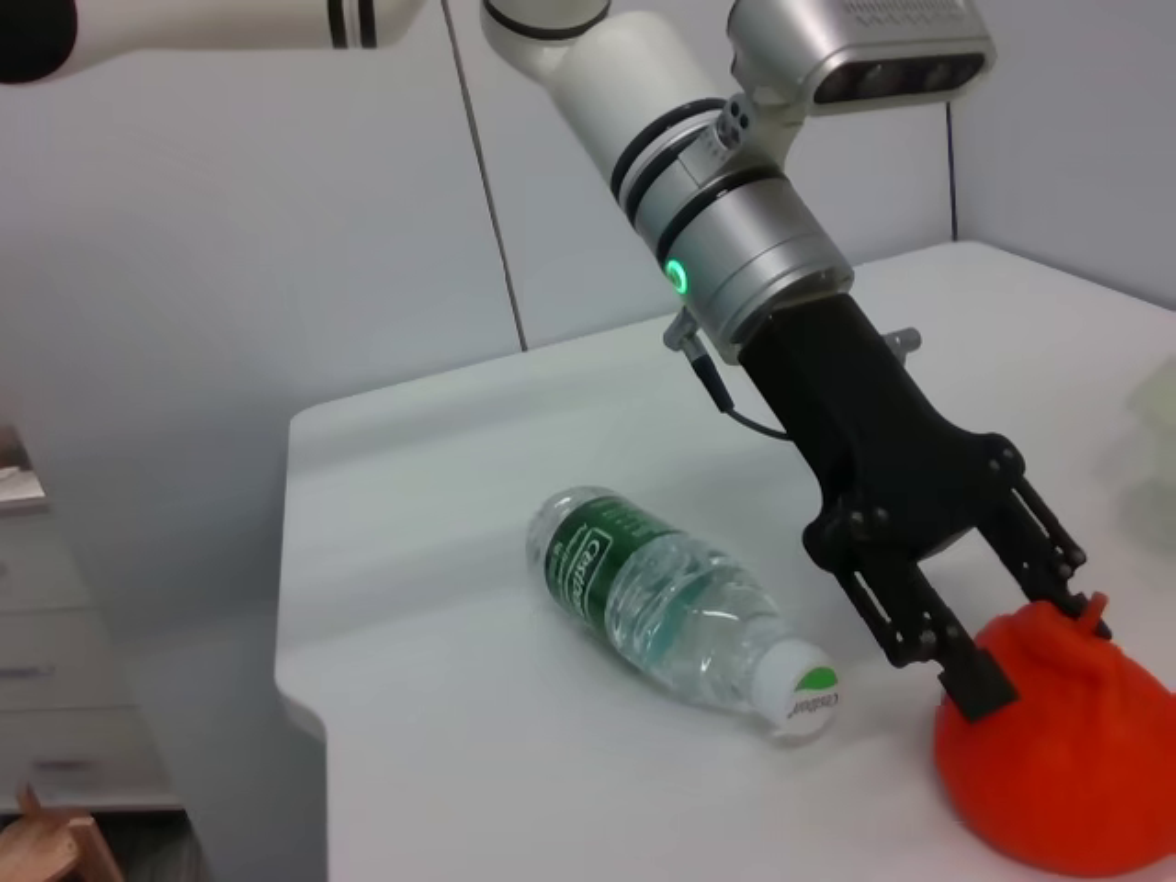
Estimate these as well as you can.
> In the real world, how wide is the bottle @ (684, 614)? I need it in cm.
5.8
